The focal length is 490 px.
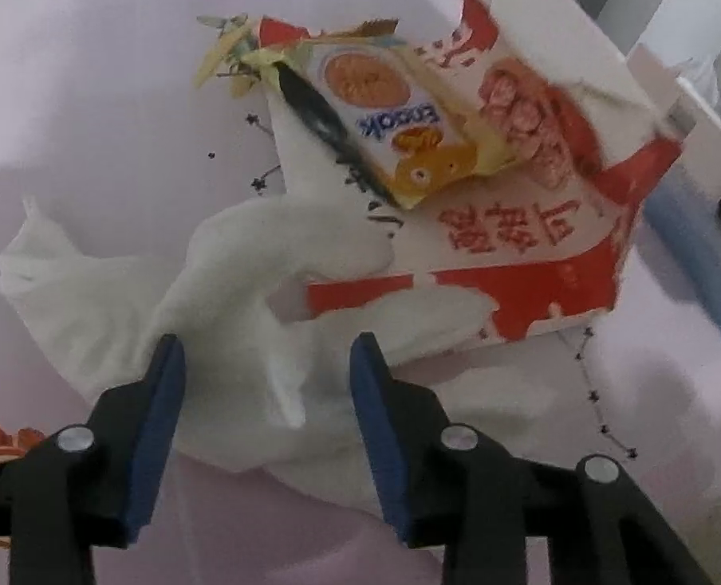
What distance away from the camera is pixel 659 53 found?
48.77 inches

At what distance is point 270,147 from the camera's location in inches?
7.34

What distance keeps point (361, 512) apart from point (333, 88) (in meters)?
0.163

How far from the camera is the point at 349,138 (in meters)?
0.186

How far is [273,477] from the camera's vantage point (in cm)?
14.3

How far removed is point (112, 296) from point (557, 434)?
0.561 feet

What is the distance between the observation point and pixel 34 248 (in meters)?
0.124

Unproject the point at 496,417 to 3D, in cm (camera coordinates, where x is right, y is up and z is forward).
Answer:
(4.6, -4.1, 15.3)

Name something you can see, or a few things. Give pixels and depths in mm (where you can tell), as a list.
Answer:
- white tissue (204, 304): 124 mm
- box (699, 232)
- red-white bag (531, 232): 190 mm

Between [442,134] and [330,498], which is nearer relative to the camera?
[330,498]

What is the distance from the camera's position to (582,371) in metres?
0.200

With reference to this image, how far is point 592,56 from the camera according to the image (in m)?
0.119

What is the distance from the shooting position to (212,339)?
127 mm

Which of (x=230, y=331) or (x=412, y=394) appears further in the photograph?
(x=230, y=331)

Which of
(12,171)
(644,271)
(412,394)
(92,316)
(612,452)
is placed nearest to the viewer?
(412,394)

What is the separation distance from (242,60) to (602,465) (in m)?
0.208

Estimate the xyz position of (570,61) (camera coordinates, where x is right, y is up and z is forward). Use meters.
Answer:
(0.065, 0.064, 0.122)

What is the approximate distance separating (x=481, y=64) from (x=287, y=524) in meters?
0.205
